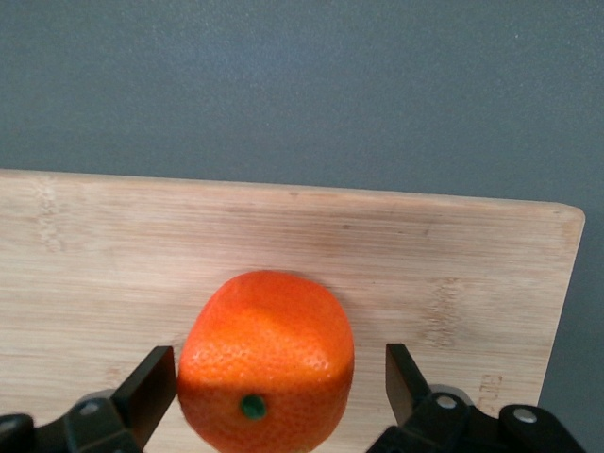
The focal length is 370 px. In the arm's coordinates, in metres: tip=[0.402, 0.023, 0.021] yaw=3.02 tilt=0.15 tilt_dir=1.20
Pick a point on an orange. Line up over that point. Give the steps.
Orange: at (268, 359)
Where the gripper would land: (281, 368)
Offset right in the picture: about 0.001 m
Offset up in the picture: about 0.028 m
Picture right, in the arm's axes = (cos(yaw), sin(yaw)) = (cos(3.02), sin(3.02)) = (-0.993, 0.121)
Picture up, in the arm's axes = (-sin(yaw), cos(yaw)) = (-0.121, -0.993)
Move = offset right * picture right + offset up * picture up = 0.001 * (-0.993, 0.121) + 0.028 * (-0.121, -0.993) = (-0.004, -0.028) m
New position = tip + move = (0.402, 0.023) + (-0.004, -0.028) = (0.398, -0.005) m
Distance to move = sqrt((-0.004)^2 + (-0.028)^2) = 0.028 m
Already lined up (within 0.02 m)? 0.028 >= 0.02, so no
